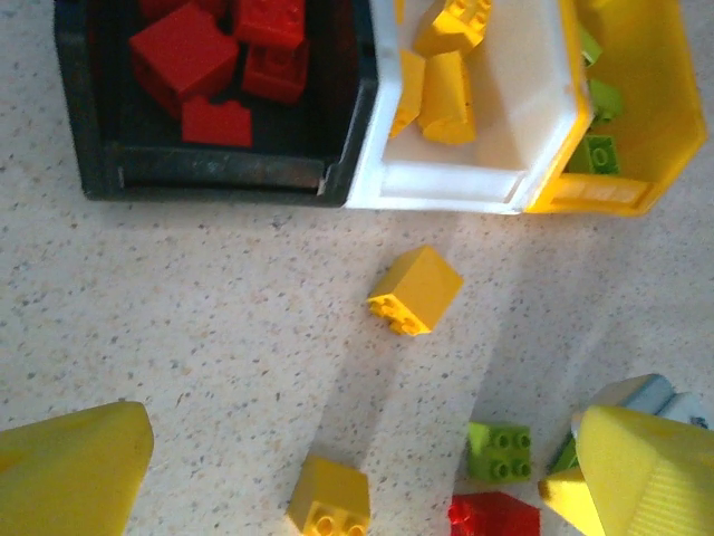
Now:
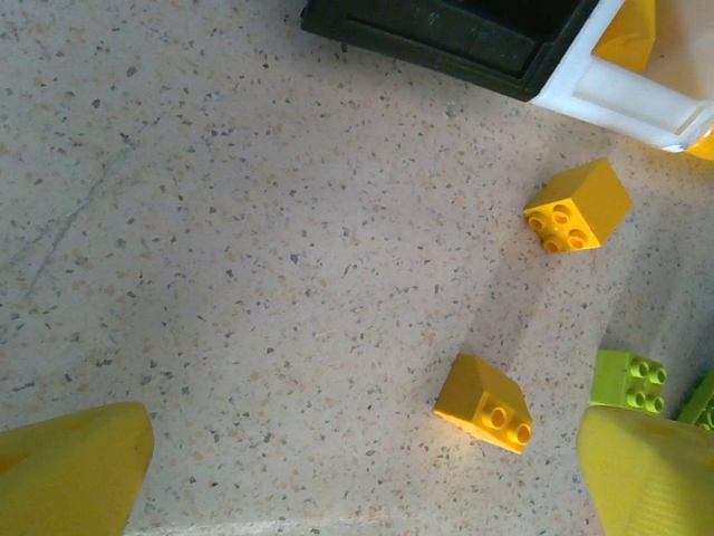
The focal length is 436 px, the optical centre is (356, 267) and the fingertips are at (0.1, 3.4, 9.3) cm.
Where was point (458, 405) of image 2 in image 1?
[300, 511]
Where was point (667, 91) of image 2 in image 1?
[481, 170]
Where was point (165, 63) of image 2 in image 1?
out of view
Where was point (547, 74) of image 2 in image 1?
[346, 185]
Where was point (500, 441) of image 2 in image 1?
out of view
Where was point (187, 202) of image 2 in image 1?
[3, 374]
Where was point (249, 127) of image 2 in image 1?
[62, 289]
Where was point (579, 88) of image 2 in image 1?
[387, 187]
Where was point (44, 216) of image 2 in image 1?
out of view
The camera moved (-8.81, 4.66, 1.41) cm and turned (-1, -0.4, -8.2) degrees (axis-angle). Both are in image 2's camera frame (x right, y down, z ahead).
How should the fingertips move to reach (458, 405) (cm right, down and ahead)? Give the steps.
Same point in image 1: (300, 511)
Lens distortion: small
Without the rotation = (300, 511) rotated by (1, 0.4, 8.2) degrees = (270, 491)
Disparity in x = 270 − 458 = -188 px
Pixels from centre = 270 − 356 = -86 px
Depth = (focal length × move right − pixels from centre × move ahead) / disparity = (436 × (-8.81) − (-86) × 1.41) / (-188) = (-3841.16 − (-121.26)) / (-188) = -3719.9 / (-188) = 19.8 cm
Right of the camera = (x − centre x) × depth / focal length = (458 − 356) × 19.8 / 436 = 4.6 cm
Down from the camera = (y − centre y) × depth / focal length = (405 − 267) × 19.8 / 436 = 6.3 cm
From the fingertips = (right, down, depth) − fingertips = (4.6, 6.3, 19.8) − (0.1, 3.4, 9.3) = (4.5, 2.9, 10.5) cm
Between the fingers? no
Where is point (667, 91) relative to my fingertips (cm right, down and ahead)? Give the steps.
Same point in image 1: (481, 170)
Lens distortion: small
Without the rotation = (481, 170) rotated by (1, 0.4, 8.2) degrees = (498, 181)
Disparity in x = 498 − 667 = -169 px
Pixels from centre = 498 − 356 = 142 px
Depth = (focal length × move right − pixels from centre × move ahead) / disparity = (436 × (-8.81) − 142 × 1.41) / (-169) = (-3841.16 − 200.22) / (-169) = -4041.38 / (-169) = 23.9 cm
Right of the camera ≈ 17.3 cm
Down from the camera ≈ -9.8 cm
From the fingertips = (right, down, depth) − fingertips = (17.3, -9.8, 23.9) − (0.1, 3.4, 9.3) = (17.2, -13.2, 14.6) cm
Between the fingers? no
